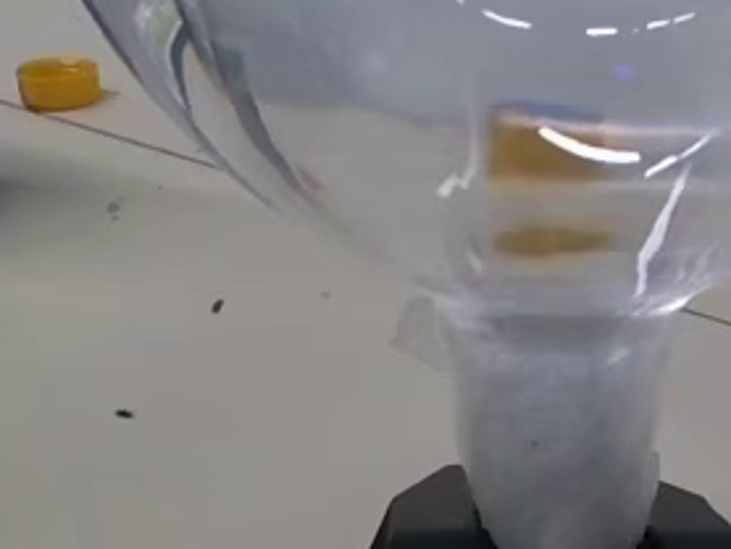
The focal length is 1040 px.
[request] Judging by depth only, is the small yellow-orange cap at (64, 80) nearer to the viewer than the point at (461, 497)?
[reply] No
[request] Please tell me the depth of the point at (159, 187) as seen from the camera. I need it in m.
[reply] 0.343
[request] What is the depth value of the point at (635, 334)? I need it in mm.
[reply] 73
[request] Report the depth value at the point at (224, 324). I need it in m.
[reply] 0.259
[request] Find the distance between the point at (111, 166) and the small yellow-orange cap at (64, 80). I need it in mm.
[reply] 66
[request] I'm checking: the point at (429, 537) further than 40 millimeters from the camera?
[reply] Yes
